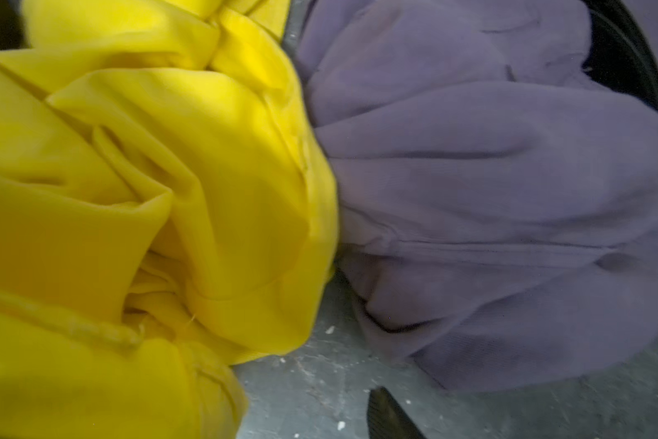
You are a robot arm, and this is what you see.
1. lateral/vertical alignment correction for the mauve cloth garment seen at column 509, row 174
3.9 inches to the right, 2.1 inches up
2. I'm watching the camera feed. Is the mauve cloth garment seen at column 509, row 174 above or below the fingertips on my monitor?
Above
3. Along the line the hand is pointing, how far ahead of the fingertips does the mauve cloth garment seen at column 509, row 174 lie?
Approx. 2.8 inches
